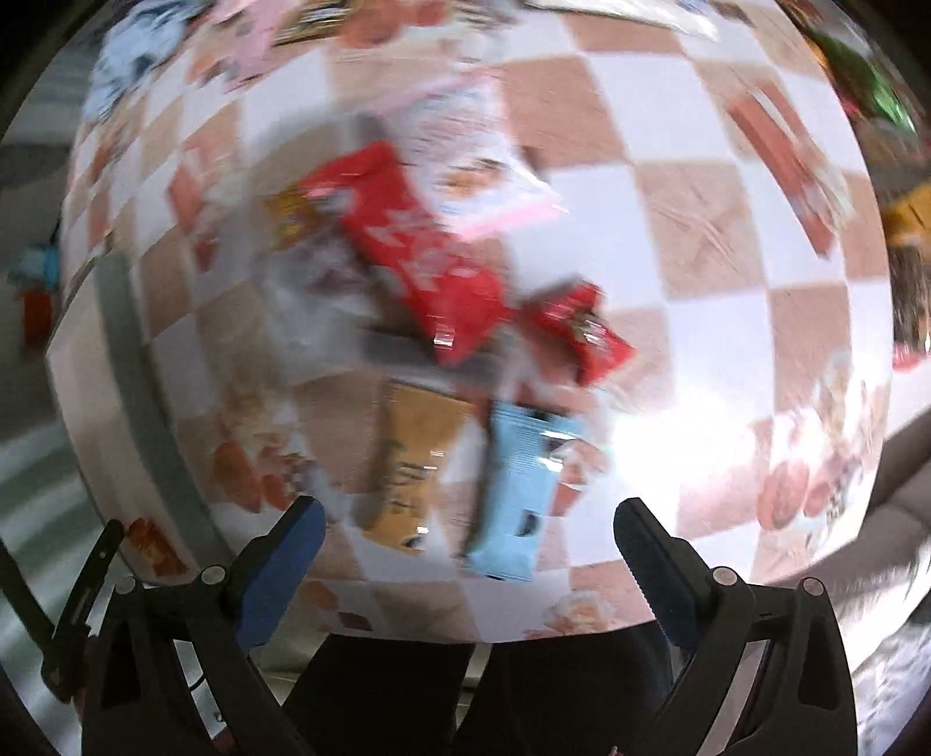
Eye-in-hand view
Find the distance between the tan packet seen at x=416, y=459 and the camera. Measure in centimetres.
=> 21.5 centimetres
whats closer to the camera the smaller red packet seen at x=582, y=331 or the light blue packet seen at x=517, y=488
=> the smaller red packet
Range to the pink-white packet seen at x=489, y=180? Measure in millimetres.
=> 167 millimetres
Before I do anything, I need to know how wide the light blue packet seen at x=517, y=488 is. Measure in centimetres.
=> 4.5 centimetres
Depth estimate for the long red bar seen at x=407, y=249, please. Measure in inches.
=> 6.7 inches
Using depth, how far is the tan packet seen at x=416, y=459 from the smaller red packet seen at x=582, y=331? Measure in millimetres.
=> 121 millimetres
